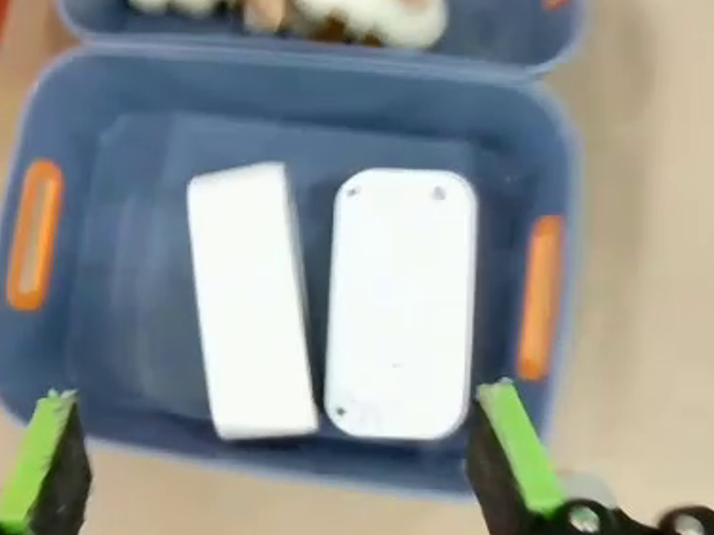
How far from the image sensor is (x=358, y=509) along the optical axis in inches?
15.63

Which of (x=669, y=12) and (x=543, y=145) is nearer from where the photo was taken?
(x=543, y=145)

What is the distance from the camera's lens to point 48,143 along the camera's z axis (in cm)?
34.8

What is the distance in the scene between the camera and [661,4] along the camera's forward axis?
0.423 meters

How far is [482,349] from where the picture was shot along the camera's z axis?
1.297 ft

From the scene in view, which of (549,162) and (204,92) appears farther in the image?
(204,92)

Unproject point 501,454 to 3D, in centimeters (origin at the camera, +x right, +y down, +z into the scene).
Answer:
(2.7, 3.4, 12.3)

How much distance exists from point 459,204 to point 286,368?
0.394 ft

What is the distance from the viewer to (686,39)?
0.421 m

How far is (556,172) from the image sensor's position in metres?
0.334

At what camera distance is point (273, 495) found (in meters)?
0.397

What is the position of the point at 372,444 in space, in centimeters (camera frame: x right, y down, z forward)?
(1.0, 10.4, 39.7)

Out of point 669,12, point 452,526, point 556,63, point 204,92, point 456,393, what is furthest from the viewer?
point 669,12

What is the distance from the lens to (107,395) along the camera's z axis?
393 millimetres

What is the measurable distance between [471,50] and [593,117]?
89 mm

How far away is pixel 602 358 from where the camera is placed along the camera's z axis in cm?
40.5

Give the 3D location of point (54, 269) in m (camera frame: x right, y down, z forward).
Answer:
(-0.173, 0.003, 0.370)

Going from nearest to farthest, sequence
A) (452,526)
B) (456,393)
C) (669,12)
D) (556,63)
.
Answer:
(556,63)
(456,393)
(452,526)
(669,12)

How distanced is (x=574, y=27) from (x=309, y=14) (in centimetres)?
14.7

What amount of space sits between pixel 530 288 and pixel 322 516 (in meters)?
0.181

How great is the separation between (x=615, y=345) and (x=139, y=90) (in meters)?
0.323

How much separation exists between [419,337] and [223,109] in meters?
0.177

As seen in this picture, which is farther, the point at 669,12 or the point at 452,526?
the point at 669,12
